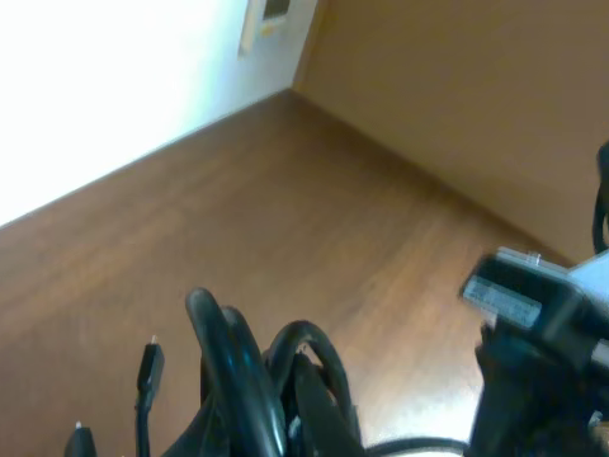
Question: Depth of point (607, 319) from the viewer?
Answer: About 15.8 cm from the camera.

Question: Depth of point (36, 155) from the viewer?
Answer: About 48.9 cm from the camera.

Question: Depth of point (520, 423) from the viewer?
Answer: About 19.0 cm from the camera.

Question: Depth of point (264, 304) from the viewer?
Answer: About 55.2 cm from the camera.

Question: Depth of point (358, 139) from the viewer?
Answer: About 92.0 cm from the camera.

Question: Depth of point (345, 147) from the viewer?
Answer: About 87.9 cm from the camera.

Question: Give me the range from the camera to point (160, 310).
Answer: 49.6 cm.

